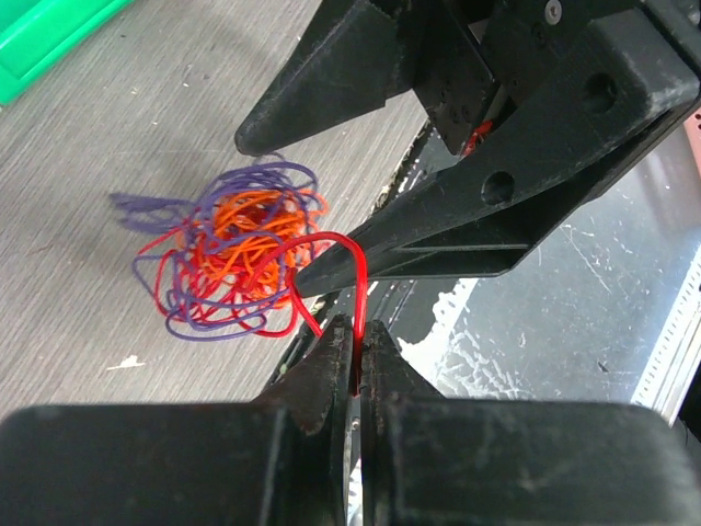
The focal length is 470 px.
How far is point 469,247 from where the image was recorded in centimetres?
15.7

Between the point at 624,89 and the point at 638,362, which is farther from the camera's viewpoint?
the point at 638,362

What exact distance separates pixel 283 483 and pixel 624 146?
10.2 centimetres

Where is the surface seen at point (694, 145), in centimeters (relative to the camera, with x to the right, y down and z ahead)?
(45.4, -15.5, 60.8)

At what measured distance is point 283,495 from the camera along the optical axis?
0.138 feet

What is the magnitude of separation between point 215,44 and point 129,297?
0.616 feet

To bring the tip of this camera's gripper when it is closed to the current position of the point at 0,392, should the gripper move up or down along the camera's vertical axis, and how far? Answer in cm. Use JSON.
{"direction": "down", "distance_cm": 6.4}

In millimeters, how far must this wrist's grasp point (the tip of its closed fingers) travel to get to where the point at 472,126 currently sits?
82

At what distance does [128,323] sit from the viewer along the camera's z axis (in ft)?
1.089

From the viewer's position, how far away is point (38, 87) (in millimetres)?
293

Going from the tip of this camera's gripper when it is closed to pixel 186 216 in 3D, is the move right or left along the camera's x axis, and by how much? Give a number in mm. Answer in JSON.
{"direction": "left", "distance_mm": 118}

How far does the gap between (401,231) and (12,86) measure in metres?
0.247

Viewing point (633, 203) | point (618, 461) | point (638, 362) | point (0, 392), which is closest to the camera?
point (618, 461)

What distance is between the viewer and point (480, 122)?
0.165 meters

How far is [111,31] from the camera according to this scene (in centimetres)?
30.7

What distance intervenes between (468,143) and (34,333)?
29.4 centimetres

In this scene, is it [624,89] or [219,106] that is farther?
[219,106]

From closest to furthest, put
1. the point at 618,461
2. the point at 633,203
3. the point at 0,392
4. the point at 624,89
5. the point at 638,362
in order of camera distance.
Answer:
the point at 618,461 < the point at 624,89 < the point at 0,392 < the point at 633,203 < the point at 638,362

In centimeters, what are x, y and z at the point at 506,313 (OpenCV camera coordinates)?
(16.5, 5.4, 49.5)

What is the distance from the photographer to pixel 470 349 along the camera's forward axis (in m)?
0.478

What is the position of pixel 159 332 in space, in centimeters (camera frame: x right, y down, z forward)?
(-13.7, 5.0, 34.2)

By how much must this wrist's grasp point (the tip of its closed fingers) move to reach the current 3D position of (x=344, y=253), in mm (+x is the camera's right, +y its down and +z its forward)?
(-3, -22, 1)

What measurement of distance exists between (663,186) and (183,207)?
23.20 inches

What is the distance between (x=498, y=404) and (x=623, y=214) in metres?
0.629

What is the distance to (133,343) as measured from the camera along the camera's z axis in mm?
335

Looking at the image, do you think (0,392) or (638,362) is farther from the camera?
(638,362)

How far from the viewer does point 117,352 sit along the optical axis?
0.331 meters
